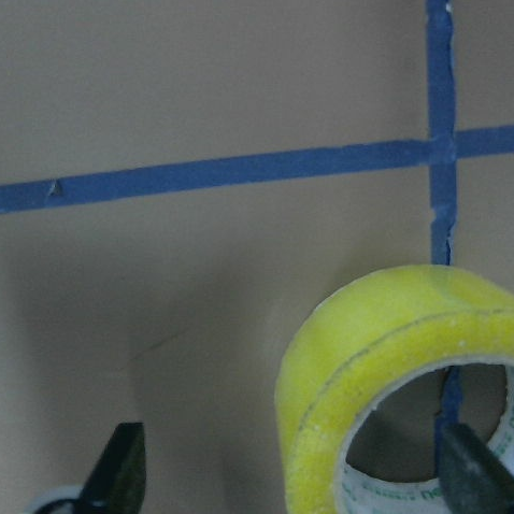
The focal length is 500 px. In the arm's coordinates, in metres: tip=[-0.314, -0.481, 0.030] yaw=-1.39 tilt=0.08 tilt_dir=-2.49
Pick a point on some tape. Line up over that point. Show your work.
Tape: at (403, 323)
Where the gripper would land: (288, 436)
Gap right in the picture: about 0.034 m
Gap up in the picture: about 0.040 m
Picture right, in the arm's axes = (cos(yaw), sin(yaw)) = (cos(-1.39), sin(-1.39)) = (0.180, -0.984)
Picture up, in the arm's axes = (-sin(yaw), cos(yaw)) = (0.984, 0.180)
Move = gap right * picture right + gap up * picture up = 0.034 * (0.180, -0.984) + 0.040 * (0.984, 0.180) = (0.045, -0.026) m
Target = tip + move = (-0.314, -0.481) + (0.045, -0.026) = (-0.269, -0.507) m
Distance to move = sqrt(0.045^2 + (-0.026)^2) = 0.052 m
Lined up before the move (within 0.02 m)? 0.052 >= 0.02, so no
